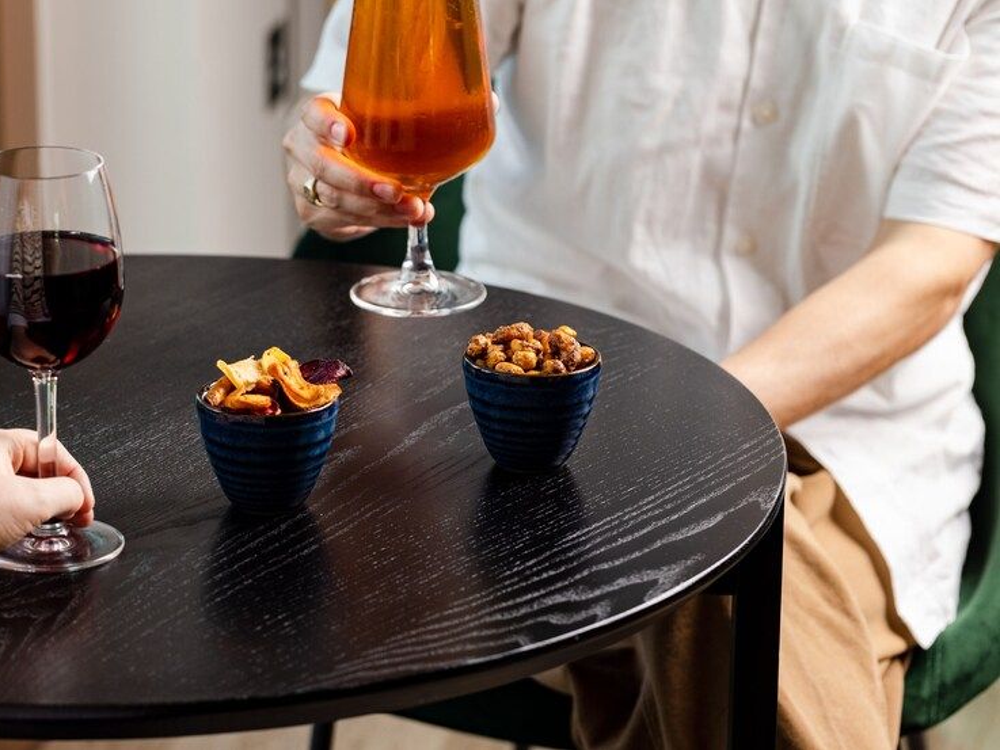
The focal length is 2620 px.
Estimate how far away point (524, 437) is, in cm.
136.3
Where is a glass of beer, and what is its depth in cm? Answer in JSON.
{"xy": [417, 98], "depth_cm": 150.5}
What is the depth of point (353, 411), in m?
1.477
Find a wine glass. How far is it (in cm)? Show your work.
Position in the image: (48, 304)
Endpoints: (40, 149), (60, 568)
Apparent span = sqrt((60 - 40)^2 + (568 - 149)^2) = 419 px
True span ≈ 20.2 cm
Depth = focal length * true span / apparent span = 2620 * 20.2 / 419 = 126.3 cm
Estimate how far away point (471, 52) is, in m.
1.504
